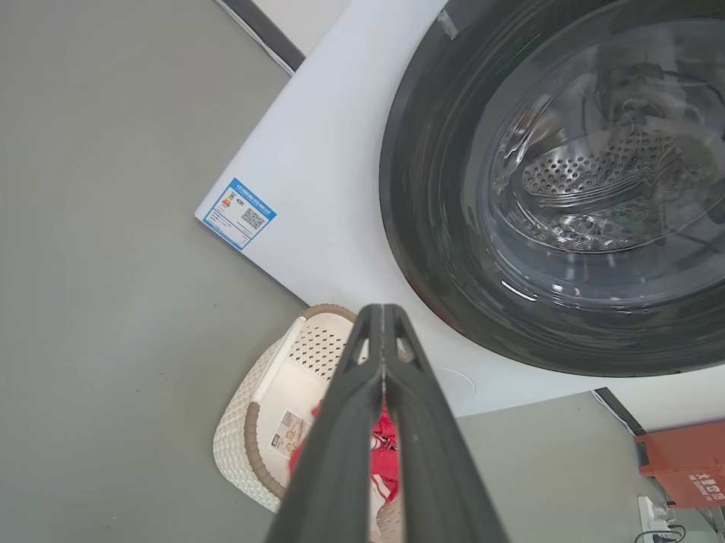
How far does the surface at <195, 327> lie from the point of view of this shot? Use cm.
Maybe 49.8 cm.
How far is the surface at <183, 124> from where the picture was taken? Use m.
0.618 m or so.
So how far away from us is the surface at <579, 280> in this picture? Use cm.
Around 42.7 cm.
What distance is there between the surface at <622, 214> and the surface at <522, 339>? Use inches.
Around 7.5 in, point to point.
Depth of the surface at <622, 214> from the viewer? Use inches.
Around 14.9 in.
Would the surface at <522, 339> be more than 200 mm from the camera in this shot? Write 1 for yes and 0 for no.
1
